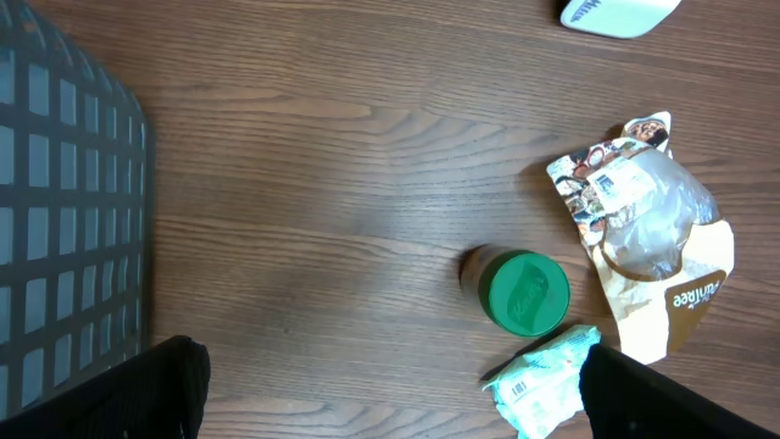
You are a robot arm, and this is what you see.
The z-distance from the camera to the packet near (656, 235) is 35.8 centimeters.
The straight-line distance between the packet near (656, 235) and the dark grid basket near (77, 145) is 44.4 centimeters.
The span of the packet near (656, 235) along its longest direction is 18.7 centimeters.
